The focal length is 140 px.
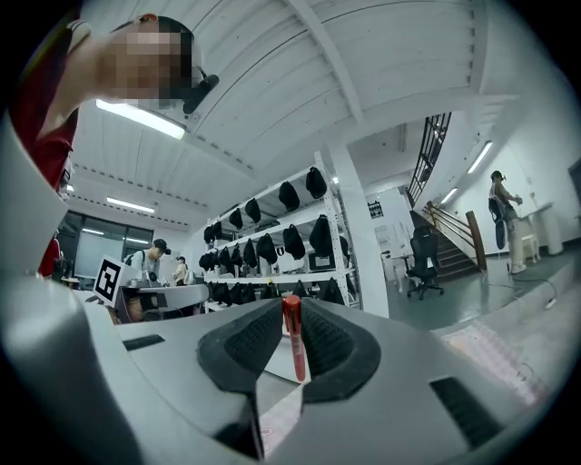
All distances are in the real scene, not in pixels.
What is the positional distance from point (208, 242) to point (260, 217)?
1195 millimetres

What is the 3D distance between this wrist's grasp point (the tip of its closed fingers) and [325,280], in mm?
810

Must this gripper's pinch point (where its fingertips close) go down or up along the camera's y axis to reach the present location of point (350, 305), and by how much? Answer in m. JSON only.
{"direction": "down", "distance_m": 0.500}

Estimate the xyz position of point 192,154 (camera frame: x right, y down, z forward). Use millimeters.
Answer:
(-1646, -1256, 1780)

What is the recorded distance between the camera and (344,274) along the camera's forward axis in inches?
30.99

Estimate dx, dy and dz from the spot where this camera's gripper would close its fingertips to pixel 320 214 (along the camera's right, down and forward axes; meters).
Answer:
(0.197, -0.168, 0.841)

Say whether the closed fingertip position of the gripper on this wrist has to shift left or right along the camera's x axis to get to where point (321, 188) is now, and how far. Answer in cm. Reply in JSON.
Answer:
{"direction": "right", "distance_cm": 21.4}

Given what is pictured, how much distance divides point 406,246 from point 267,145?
369.3cm

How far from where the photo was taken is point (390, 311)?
69.06 inches

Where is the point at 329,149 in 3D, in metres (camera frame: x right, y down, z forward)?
(0.460, -1.044, 1.565)

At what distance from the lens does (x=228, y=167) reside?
200.9 cm

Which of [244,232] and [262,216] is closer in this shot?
[262,216]

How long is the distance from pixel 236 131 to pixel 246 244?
159.3 cm

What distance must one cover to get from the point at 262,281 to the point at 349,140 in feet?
6.626

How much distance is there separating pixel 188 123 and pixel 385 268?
6.103m

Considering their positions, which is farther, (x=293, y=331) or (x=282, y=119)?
(x=282, y=119)

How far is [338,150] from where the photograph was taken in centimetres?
149.3

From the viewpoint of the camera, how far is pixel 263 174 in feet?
8.258

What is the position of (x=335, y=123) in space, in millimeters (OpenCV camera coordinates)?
(602, -1535, 1598)

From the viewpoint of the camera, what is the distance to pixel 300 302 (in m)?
0.104

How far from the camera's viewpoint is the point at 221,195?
300.4 centimetres

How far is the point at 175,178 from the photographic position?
2.165 m

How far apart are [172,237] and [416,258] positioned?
647.2 cm

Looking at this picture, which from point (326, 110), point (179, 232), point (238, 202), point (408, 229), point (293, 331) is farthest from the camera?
point (179, 232)

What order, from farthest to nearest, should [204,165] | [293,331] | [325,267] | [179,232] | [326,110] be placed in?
[179,232]
[204,165]
[326,110]
[325,267]
[293,331]

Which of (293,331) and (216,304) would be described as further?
(216,304)

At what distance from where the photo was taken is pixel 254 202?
133.5 centimetres
